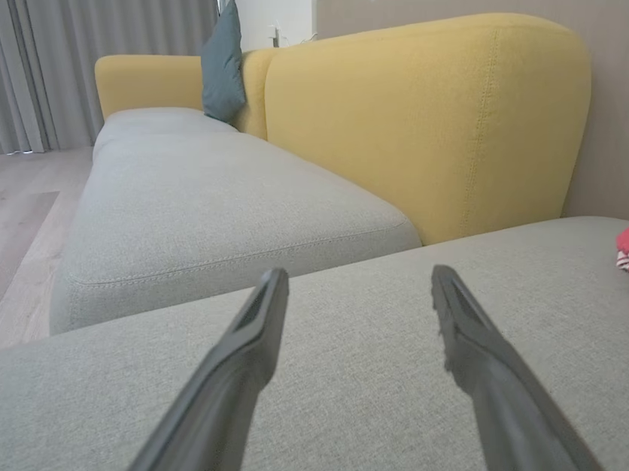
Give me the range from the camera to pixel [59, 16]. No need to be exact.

Looks like 285 cm.

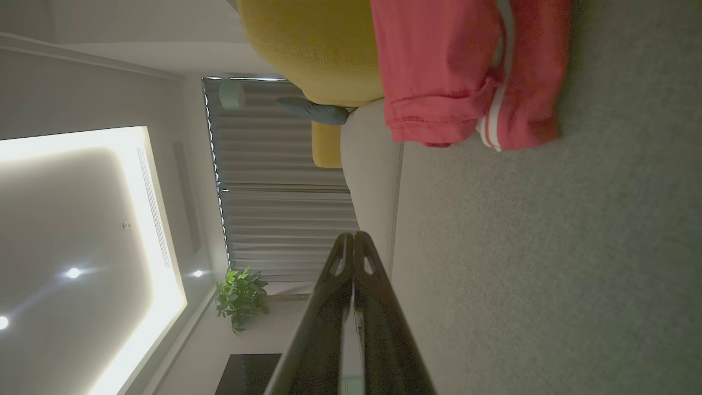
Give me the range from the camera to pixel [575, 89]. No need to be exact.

Looks like 12 cm.

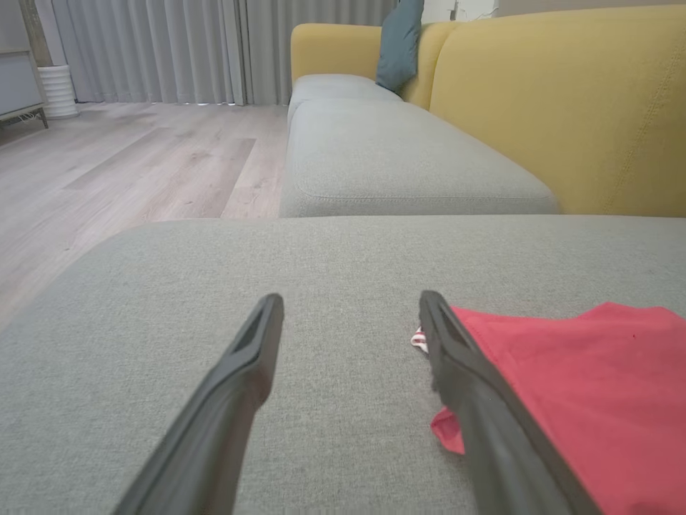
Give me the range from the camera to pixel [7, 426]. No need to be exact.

Looks like 21 cm.

